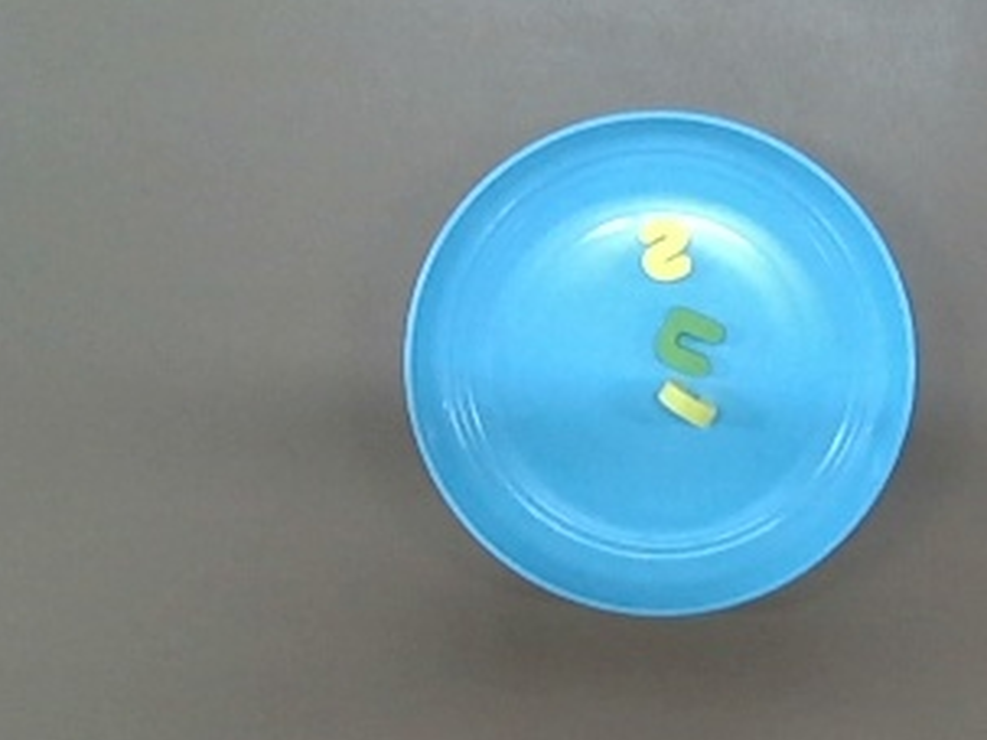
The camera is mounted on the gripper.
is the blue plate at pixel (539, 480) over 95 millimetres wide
Yep
